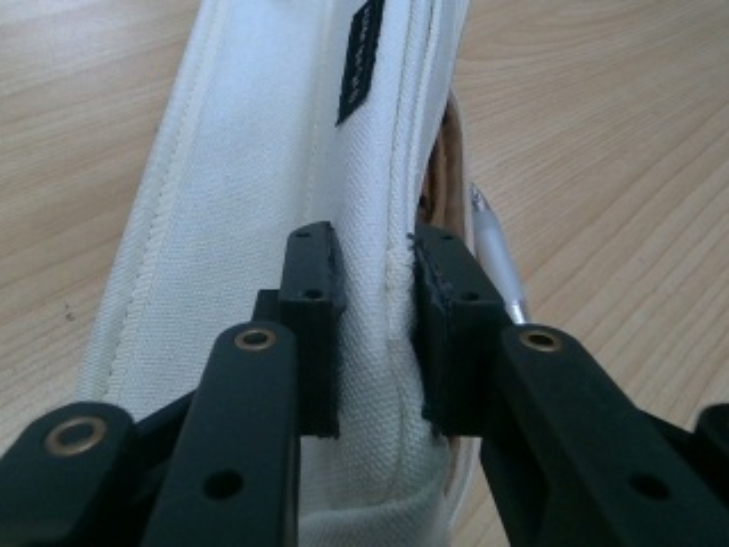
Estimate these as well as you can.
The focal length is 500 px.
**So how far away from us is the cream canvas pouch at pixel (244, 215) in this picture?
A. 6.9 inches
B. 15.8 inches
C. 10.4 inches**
A

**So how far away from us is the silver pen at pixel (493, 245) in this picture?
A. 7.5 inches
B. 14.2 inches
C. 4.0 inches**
A

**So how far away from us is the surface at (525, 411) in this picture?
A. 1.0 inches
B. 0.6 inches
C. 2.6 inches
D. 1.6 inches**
C

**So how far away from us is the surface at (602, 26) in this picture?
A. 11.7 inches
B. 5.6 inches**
A

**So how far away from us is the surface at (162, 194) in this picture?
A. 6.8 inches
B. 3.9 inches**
A

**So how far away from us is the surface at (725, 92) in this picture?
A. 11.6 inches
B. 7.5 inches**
A

